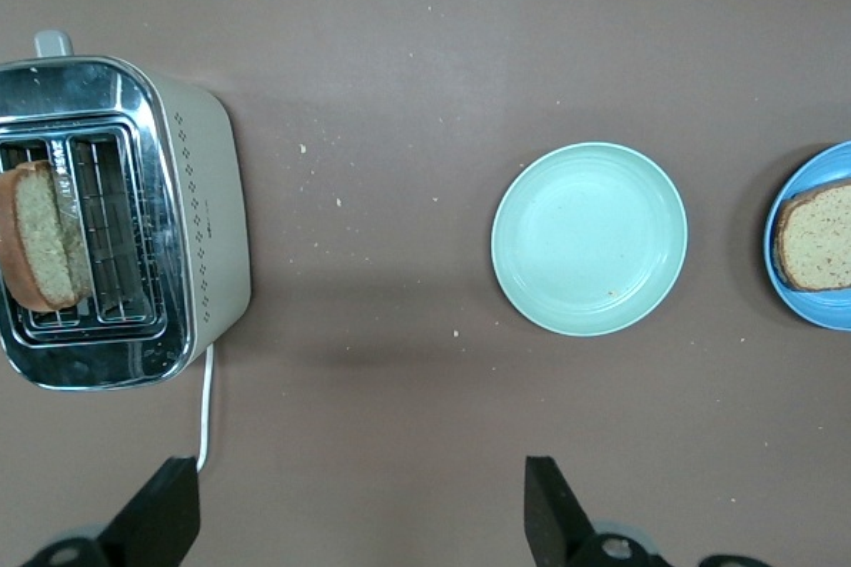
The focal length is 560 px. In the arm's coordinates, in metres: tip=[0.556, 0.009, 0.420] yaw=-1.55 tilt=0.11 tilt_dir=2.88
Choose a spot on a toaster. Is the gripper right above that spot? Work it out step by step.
Toaster: at (139, 139)
Going straight down, the gripper lands at: (401, 238)
Error right in the picture ≈ -0.180 m
Error up in the picture ≈ 0.103 m
Picture right, in the arm's axes = (cos(yaw), sin(yaw)) = (cos(-1.55), sin(-1.55)) = (0.021, -1.000)
Picture up, in the arm's axes = (-sin(yaw), cos(yaw)) = (1.000, 0.021)
Move = error right × picture right + error up × picture up = -0.180 × (0.021, -1.000) + 0.103 × (1.000, 0.021) = (0.099, 0.182) m
Goal = tip + move = (0.556, 0.009) + (0.099, 0.182) = (0.655, 0.191) m
Length of the move = √(0.099² + 0.182²) = 0.207 m
Lined up (within 0.02 m)? 0.207 ≥ 0.02, so no
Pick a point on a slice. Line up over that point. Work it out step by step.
Slice: at (40, 253)
Going straight down, the gripper lands at: (401, 238)
Error right in the picture ≈ -0.240 m
Error up in the picture ≈ 0.027 m (measured in the arm's xy plane; from this camera angle, the point appears below the landing spot)
Picture right, in the arm's axes = (cos(yaw), sin(yaw)) = (cos(-1.55), sin(-1.55)) = (0.021, -1.000)
Picture up, in the arm's axes = (-sin(yaw), cos(yaw)) = (1.000, 0.021)
Move = error right × picture right + error up × picture up = -0.240 × (0.021, -1.000) + 0.027 × (1.000, 0.021) = (0.022, 0.241) m
Goal = tip + move = (0.556, 0.009) + (0.022, 0.241) = (0.578, 0.250) m
Length of the move = √(0.022² + 0.241²) = 0.242 m
Lined up to begin with (within 0.02 m)? 0.242 ≥ 0.02, so no
